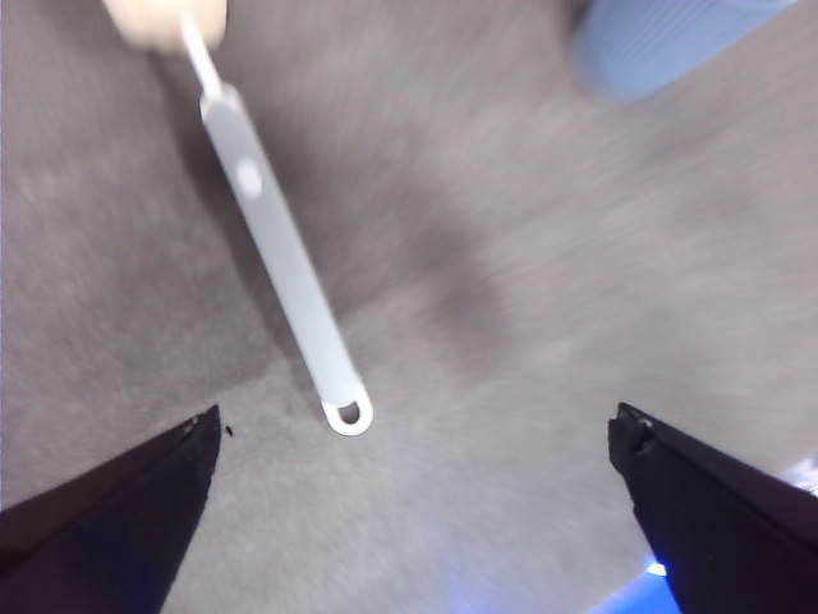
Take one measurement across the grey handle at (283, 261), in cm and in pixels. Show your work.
True span ≈ 2.0 cm
Endpoints: (266, 269), (306, 252)
Span in pixels = √((306 - 266)² + (269 - 252)²) = 43 px
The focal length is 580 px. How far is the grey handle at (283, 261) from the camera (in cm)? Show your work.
Depth = focal length · true span / span in pixels = 580 · 2.0 / 43 = 27.0 cm
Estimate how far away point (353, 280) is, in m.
0.28
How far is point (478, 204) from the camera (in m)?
0.30
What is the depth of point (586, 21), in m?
0.32
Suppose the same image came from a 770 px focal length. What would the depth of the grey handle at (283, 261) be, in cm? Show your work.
Depth = focal length · true span / span in pixels = 770 · 2.0 / 43 = 35.8 cm
